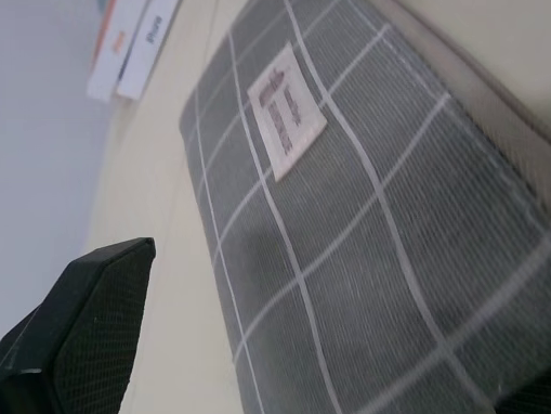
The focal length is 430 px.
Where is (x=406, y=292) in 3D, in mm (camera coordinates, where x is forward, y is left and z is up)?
(80, -24, -16)

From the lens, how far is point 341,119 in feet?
0.373

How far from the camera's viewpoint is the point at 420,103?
9.2 cm

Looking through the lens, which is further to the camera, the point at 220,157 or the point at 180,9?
the point at 180,9

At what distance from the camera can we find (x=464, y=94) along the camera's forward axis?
0.085 metres

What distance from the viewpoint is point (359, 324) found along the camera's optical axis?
8.9 cm

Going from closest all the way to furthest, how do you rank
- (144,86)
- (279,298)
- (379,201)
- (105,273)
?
(105,273) < (379,201) < (279,298) < (144,86)

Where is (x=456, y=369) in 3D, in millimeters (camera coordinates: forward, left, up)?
(69, -29, -26)

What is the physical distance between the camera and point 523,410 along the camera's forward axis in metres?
0.066

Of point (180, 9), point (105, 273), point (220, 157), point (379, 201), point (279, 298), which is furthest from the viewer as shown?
point (180, 9)

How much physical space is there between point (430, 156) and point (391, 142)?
0.012 metres

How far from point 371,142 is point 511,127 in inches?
1.20

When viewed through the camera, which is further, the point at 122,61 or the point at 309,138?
the point at 122,61

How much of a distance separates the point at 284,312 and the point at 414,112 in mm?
59

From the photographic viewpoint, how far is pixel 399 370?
0.254ft

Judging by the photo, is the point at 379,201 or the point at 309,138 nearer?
the point at 379,201

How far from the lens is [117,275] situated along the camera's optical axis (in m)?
0.076

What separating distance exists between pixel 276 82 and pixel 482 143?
3.59 inches

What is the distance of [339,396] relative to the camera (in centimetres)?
8.9

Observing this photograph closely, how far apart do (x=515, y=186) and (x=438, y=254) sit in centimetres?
1.7

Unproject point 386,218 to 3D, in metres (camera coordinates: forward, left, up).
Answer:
(0.089, -0.023, -0.002)

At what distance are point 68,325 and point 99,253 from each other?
0.074 feet

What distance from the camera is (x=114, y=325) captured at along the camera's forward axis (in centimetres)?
7.3
